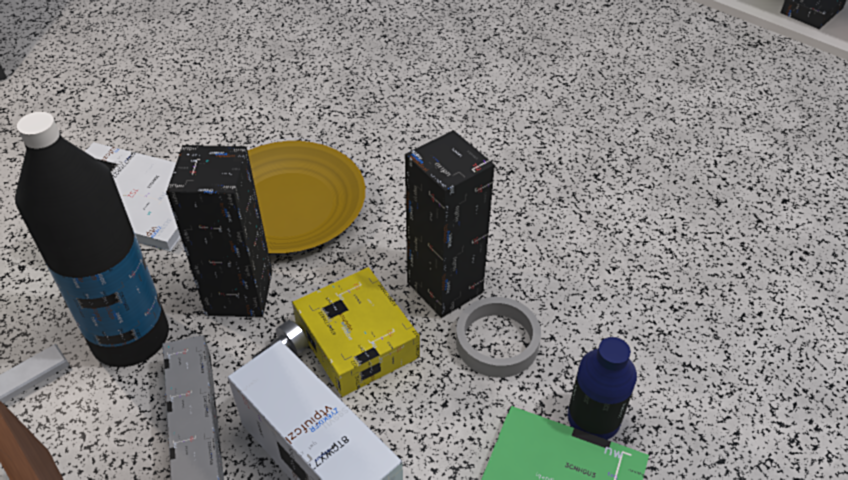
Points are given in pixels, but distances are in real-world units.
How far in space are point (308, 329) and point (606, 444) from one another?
0.335 m

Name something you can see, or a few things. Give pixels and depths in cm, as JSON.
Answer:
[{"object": "box", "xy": [356, 331], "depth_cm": 89.1}]

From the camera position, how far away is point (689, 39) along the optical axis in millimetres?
1335

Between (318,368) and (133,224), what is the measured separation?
31.8cm

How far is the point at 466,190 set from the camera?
826 millimetres

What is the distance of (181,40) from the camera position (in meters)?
1.328

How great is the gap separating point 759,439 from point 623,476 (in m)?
0.160

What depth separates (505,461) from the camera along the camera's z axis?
819mm

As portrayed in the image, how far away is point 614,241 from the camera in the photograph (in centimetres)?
103.9

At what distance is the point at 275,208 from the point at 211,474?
39.0 cm

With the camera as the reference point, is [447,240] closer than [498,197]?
Yes

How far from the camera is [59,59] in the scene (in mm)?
1293

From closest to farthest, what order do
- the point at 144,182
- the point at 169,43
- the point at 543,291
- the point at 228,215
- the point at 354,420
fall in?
1. the point at 354,420
2. the point at 228,215
3. the point at 543,291
4. the point at 144,182
5. the point at 169,43

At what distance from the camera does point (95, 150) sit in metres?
1.123

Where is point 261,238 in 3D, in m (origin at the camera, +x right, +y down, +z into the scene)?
(-0.184, -0.002, 0.936)

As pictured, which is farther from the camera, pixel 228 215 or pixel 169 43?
pixel 169 43

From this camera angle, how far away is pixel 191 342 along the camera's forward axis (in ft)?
2.902

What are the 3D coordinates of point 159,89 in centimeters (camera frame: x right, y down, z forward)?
(-39.8, -22.7, 124.3)
